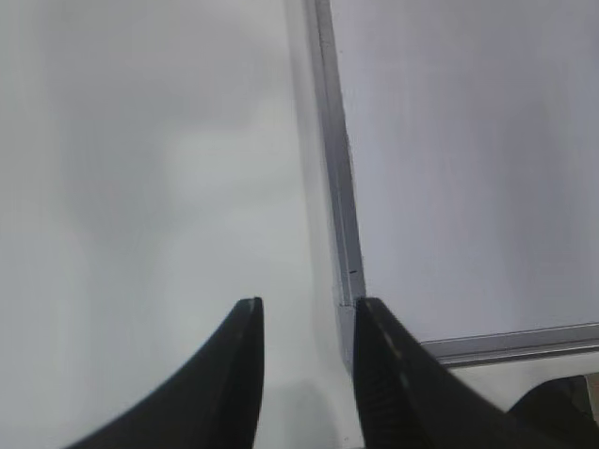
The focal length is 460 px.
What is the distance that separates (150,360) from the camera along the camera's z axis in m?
0.327

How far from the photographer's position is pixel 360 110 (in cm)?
34.9

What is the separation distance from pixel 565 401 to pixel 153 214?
31.7 centimetres

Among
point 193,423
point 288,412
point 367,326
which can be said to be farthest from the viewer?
point 288,412

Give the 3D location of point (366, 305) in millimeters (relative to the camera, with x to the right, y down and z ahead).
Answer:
(16, 19, 109)

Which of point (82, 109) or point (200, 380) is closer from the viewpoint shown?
point (200, 380)

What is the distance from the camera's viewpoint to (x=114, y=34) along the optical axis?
1.186ft

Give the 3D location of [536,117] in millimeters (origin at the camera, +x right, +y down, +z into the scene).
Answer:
(178, -81, 347)

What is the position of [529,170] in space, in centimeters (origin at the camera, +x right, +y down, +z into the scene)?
(17.0, -4.0, 34.1)

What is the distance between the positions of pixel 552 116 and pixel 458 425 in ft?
1.131

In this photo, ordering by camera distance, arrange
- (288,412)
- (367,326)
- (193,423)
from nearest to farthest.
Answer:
(193,423) → (367,326) → (288,412)

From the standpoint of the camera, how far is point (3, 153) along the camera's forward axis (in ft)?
1.146

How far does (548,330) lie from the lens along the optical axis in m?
0.325

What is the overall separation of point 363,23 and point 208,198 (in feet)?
0.602

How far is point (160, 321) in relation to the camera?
331 mm

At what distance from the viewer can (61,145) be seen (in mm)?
349

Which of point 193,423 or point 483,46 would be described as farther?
point 483,46

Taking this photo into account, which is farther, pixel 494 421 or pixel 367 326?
pixel 367 326

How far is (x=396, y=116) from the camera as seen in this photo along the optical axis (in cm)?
34.7

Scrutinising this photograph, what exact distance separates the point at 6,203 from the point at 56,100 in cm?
8.6

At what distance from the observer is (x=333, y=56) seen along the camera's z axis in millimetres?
358

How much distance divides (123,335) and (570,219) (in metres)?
0.329

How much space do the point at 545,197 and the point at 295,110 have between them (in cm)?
19.6
